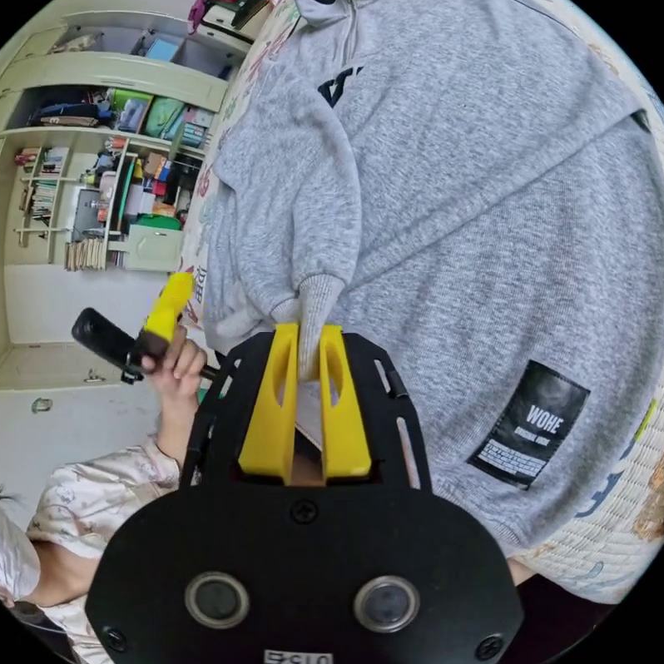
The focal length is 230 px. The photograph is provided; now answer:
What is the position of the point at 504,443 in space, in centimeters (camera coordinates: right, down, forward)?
(14.9, 9.3, 15.7)

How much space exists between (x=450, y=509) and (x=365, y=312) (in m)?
0.230

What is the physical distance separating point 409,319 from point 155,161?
3.432 metres

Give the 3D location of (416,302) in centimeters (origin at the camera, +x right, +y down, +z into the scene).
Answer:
(8.4, -2.9, 22.5)

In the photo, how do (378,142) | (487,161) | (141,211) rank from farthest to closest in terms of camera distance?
(141,211) → (378,142) → (487,161)

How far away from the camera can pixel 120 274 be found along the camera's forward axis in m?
2.433

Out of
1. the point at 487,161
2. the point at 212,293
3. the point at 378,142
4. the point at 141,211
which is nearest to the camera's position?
the point at 487,161

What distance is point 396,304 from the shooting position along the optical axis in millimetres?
242

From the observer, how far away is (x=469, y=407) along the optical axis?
0.187m

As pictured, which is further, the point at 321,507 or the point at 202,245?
the point at 202,245

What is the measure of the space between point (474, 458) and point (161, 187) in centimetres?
377.5

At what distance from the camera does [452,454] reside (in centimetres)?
18.5

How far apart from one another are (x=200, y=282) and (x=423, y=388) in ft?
2.436

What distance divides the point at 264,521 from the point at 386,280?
0.241 metres

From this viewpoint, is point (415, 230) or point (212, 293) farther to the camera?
point (212, 293)

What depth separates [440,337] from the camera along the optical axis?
208 mm

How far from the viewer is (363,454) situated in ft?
0.211

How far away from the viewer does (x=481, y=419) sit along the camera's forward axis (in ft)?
0.573

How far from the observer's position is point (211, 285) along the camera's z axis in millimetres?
589

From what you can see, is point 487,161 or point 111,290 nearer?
point 487,161

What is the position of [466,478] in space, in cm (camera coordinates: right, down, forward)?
(13.4, 13.9, 18.2)

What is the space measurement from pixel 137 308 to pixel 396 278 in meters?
3.999

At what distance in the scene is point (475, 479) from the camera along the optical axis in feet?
0.581
